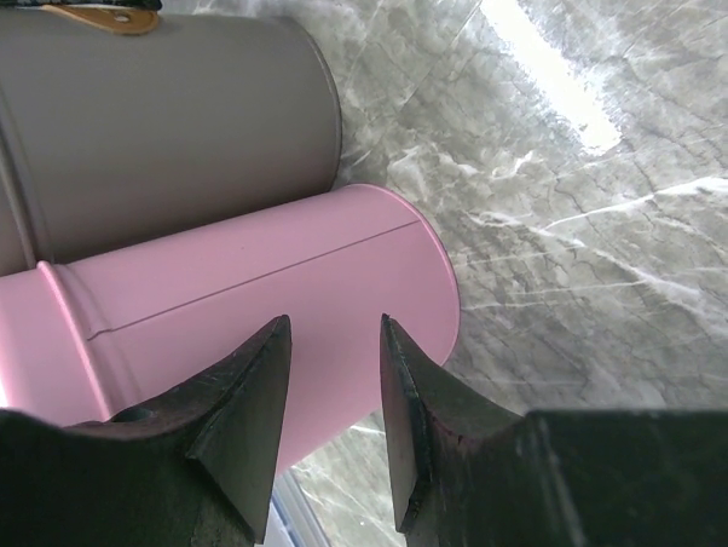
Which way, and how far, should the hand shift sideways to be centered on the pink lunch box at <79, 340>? left by 0.065 m
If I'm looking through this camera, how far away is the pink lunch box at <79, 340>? 0.123 m
